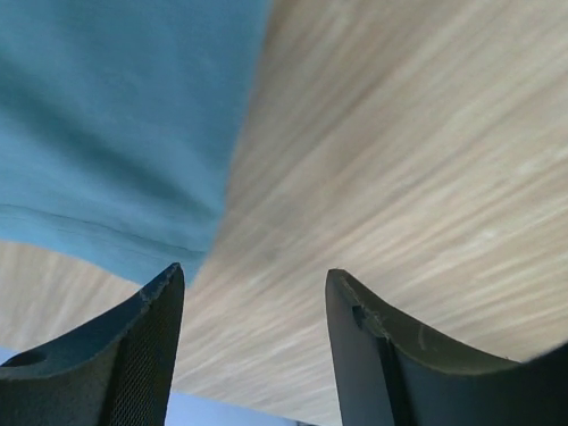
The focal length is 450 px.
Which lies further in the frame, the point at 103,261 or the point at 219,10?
the point at 103,261

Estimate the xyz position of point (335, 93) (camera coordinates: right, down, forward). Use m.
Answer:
(0.013, -0.030, 0.113)

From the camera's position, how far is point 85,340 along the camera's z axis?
8.2 centimetres

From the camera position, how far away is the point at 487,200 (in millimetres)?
141

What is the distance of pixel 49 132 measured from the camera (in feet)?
0.409

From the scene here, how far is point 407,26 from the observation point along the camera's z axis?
3.86 inches

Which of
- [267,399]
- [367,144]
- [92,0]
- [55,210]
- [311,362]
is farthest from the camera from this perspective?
[267,399]

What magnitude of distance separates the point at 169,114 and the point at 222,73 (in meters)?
0.021

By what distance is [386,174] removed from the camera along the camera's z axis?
13.5 cm

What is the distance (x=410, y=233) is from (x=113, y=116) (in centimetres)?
10.4

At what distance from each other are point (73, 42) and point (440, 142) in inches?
3.85

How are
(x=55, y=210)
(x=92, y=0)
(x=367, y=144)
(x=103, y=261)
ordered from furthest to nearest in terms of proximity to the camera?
(x=103, y=261)
(x=55, y=210)
(x=367, y=144)
(x=92, y=0)

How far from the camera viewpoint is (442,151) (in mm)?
127

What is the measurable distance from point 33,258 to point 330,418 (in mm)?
281

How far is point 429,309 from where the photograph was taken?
0.203 metres

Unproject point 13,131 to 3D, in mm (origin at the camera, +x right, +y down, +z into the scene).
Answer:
(-77, -23, 123)

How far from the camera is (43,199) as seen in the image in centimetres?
15.1

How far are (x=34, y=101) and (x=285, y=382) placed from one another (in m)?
0.246

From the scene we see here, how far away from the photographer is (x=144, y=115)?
0.121 m

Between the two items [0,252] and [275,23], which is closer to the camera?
[275,23]

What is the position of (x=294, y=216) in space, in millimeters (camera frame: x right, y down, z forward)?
(4, 1, 155)

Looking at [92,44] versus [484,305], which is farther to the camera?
[484,305]

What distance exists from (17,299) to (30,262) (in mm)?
48
